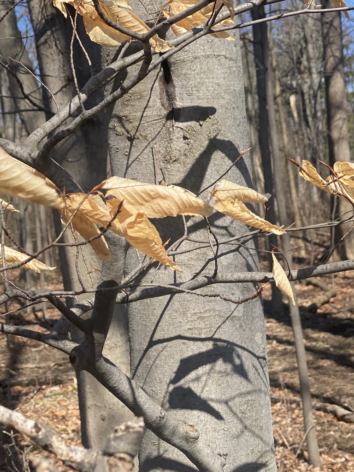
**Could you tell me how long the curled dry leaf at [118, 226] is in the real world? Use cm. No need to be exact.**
~10 cm

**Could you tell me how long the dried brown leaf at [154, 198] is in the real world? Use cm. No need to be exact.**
~9 cm

